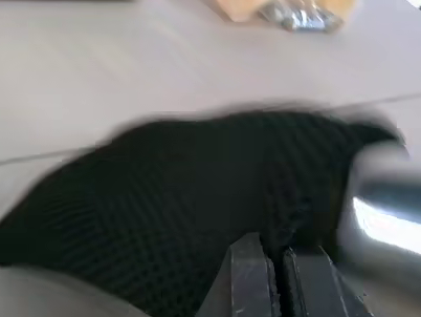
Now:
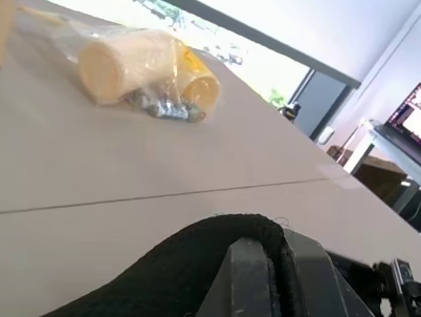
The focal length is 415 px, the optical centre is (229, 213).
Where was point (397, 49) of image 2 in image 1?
out of view
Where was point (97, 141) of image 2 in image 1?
[238, 60]
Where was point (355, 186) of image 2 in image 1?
out of view
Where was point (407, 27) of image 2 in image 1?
out of view
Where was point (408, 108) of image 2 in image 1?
out of view
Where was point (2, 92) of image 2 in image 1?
[146, 20]
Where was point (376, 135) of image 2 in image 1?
out of view
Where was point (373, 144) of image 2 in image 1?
out of view
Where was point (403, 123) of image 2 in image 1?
out of view
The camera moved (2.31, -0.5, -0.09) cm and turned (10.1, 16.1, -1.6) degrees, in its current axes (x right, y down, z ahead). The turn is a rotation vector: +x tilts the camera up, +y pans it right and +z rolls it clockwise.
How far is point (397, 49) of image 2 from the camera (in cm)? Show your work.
In image 1: out of view, so can't triangulate
Depth ≈ 143.0 cm
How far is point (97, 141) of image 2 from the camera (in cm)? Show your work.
In image 1: (238, 60)
Lens distortion: small
Corrected for the turn = (238, 60) rotated by (-10.1, -16.1, 1.6) degrees = (124, 134)
Disparity in x = 124 − 97 = 27 px
Pixels from centre = 124 − 229 = -105 px
Depth = (focal length × move right − pixels from centre × move ahead) ÷ disparity = (415 × 2.31 − (-105) × (-0.09)) ÷ 27 = (958.65 − 9.45) ÷ 27 = 949.2 ÷ 27 = 35.2 cm
